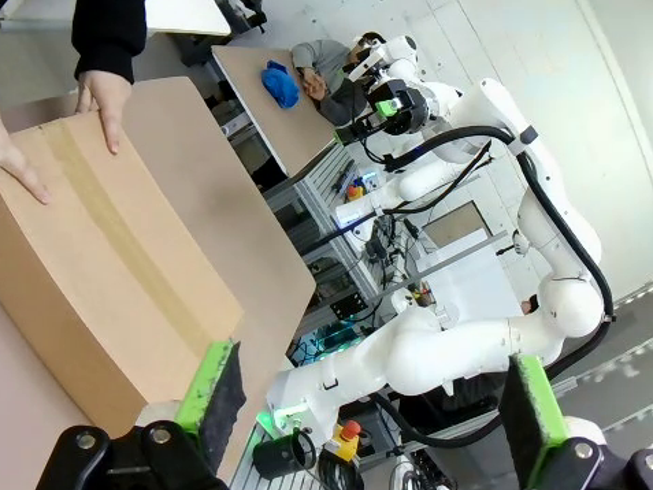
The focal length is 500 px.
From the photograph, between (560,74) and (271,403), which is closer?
(271,403)

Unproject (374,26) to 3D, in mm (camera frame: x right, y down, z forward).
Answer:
(318, -1493, 3168)

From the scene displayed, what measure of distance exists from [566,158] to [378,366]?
2.976 metres

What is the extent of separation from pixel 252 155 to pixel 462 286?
109.4cm

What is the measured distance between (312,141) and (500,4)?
1832mm

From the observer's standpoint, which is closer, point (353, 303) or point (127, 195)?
point (127, 195)

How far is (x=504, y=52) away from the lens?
3.092 metres

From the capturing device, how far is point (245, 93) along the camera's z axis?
1.799 meters

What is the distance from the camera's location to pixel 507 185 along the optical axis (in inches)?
134.85

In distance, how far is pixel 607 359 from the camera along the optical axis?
10.205ft

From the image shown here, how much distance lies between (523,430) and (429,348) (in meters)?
0.805

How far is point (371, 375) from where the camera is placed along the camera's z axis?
0.988 meters

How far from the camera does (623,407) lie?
8.872 ft

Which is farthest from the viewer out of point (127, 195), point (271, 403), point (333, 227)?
point (333, 227)

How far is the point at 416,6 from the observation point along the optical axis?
3.068 meters

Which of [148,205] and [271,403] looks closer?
[148,205]

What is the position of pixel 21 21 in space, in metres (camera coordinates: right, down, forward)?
(-1.368, -0.979, 1.757)

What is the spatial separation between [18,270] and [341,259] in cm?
161.9

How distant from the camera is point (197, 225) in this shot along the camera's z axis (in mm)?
882

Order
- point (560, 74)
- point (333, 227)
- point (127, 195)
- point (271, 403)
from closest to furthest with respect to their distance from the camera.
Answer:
point (127, 195) → point (271, 403) → point (333, 227) → point (560, 74)

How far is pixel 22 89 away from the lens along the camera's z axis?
170.8 cm

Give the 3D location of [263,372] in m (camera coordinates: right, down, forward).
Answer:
(-0.111, 0.224, 0.850)

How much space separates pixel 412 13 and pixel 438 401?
2.473 meters
